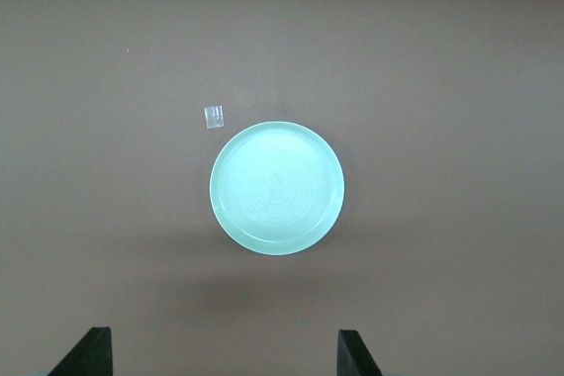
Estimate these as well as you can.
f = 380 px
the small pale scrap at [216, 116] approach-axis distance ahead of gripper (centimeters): 38.6
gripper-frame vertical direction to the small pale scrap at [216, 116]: up
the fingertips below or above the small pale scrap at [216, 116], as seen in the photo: below
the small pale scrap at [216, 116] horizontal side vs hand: left
